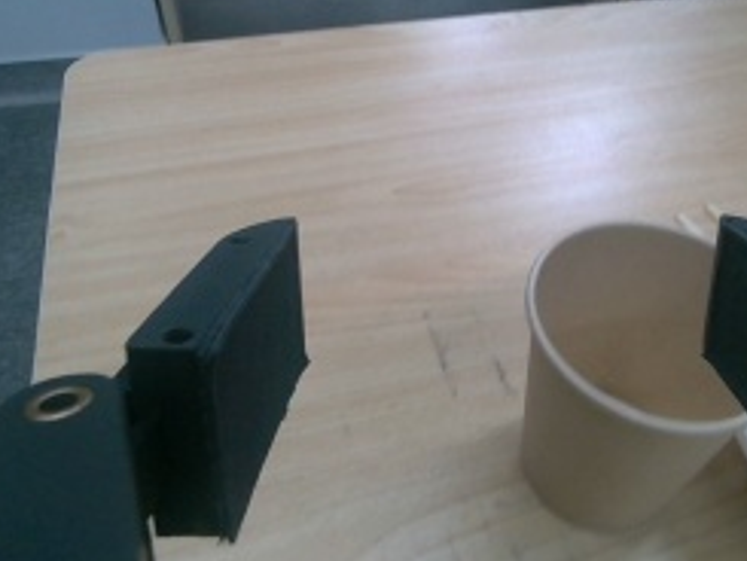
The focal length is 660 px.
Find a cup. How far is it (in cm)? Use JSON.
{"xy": [635, 416], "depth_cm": 15.5}
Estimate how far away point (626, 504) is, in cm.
19.5
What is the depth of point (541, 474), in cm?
21.2
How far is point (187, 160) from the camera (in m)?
0.343
